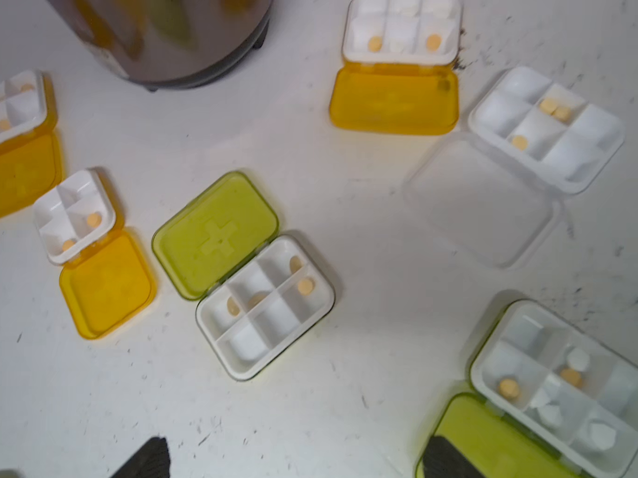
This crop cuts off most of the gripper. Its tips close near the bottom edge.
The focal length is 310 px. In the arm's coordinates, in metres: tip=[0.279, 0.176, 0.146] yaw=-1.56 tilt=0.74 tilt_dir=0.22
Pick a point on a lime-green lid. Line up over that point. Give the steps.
Lime-green lid: pixel (216, 236)
Spot straight below the gripper: (332, 401)
Gap right in the image: about -0.097 m
Gap up in the image: about 0.121 m
Image right, in the arm's axes = (cos(yaw), sin(yaw)) = (cos(-1.56), sin(-1.56)) = (0.011, -1.000)
Image up, in the arm's axes = (-sin(yaw), cos(yaw)) = (1.000, 0.011)
Move = gap right * image right + gap up * image up = -0.097 * (0.011, -1.000) + 0.121 * (1.000, 0.011) = (0.120, 0.098) m
New position = tip + move = (0.279, 0.176) + (0.120, 0.098) = (0.399, 0.274) m
Length of the move = sqrt(0.120^2 + 0.098^2) = 0.155 m
Lined up before moving (within 0.02 m)? 0.155 >= 0.02, so no
